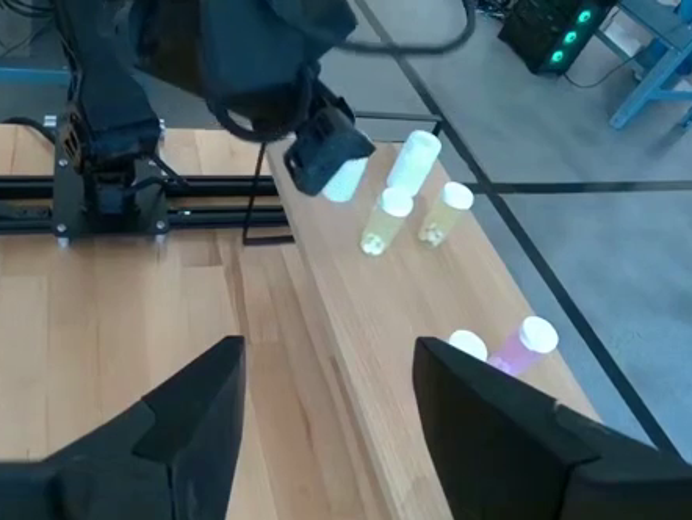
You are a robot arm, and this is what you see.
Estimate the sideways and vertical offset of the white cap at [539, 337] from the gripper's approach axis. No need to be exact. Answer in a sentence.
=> The sideways and vertical offset from the gripper's axis to the white cap at [539, 337] is 17 cm right and 11 cm down.
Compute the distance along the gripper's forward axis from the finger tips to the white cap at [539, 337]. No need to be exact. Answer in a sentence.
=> The approach depth from the fingertips to the white cap at [539, 337] is about 23 cm.
